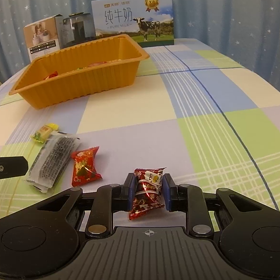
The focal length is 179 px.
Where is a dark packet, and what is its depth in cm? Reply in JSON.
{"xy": [54, 158], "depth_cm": 18.1}
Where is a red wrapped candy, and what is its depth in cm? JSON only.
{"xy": [148, 190], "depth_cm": 12.8}
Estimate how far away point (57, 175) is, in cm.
17.2
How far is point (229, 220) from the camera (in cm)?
6.3
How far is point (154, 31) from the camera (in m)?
0.544
